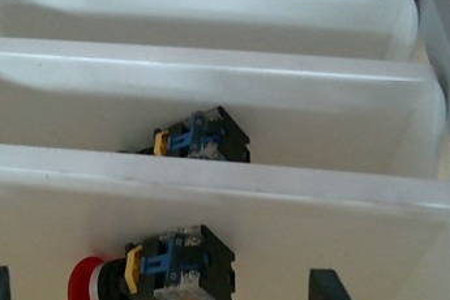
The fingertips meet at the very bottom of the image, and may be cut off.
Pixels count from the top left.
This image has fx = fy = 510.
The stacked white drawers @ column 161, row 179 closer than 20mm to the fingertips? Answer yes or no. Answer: no
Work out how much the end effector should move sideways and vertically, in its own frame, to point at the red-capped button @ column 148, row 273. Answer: left 10mm; down 20mm
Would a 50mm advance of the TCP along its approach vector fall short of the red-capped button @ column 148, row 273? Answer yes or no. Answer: yes
